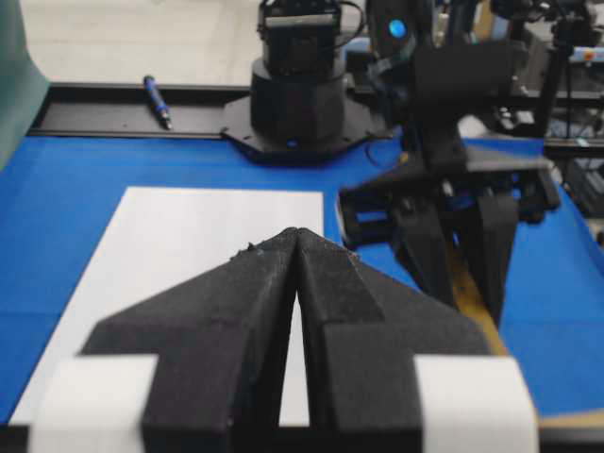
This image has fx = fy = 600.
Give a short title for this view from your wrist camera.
Robot workspace with white sheet
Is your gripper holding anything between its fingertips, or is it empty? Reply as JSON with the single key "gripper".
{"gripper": "empty"}
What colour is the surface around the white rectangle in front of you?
Blue
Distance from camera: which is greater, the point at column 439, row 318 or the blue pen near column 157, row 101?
The blue pen near column 157, row 101.
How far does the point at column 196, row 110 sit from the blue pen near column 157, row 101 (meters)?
0.058 meters.
